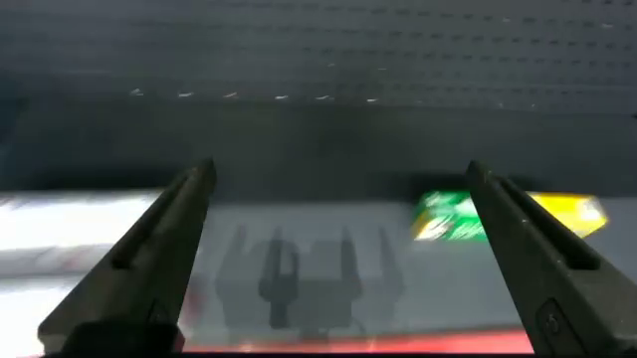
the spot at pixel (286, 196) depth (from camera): 36.0 centimeters
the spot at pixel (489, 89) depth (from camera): 44.2 centimeters
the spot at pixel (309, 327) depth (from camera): 28.1 centimeters
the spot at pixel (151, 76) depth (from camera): 38.2 centimeters
